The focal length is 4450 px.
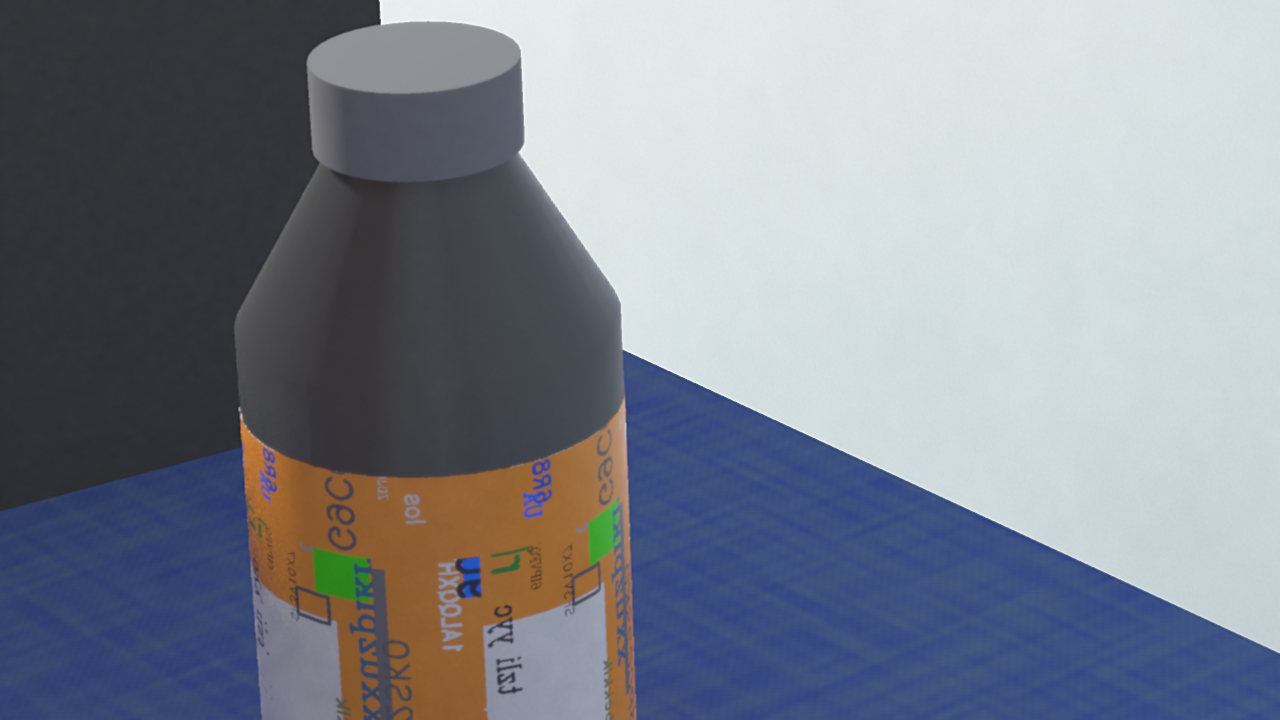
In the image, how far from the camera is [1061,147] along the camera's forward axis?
1.044 metres

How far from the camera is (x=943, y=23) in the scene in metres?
1.065

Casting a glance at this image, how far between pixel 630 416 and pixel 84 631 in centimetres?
12.3

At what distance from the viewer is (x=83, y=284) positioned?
787mm

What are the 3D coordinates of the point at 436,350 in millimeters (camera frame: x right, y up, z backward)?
(-28, 1, -614)

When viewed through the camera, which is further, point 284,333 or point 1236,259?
point 1236,259

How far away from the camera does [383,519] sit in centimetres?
62.2

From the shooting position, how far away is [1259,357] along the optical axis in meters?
1.010

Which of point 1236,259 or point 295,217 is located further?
point 1236,259

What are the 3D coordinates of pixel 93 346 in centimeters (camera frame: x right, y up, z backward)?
(-9.7, 0.2, -79.2)

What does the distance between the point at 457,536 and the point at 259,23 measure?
0.190 meters

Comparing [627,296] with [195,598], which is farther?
[627,296]

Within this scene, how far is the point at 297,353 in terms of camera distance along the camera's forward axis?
0.620 m

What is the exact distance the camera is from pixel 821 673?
727mm

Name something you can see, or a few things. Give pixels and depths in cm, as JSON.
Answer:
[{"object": "bottle", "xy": [433, 410], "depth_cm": 61.5}]

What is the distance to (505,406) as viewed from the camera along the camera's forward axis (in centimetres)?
61.7

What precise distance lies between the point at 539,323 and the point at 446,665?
0.168 ft

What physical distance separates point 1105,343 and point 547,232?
442 millimetres
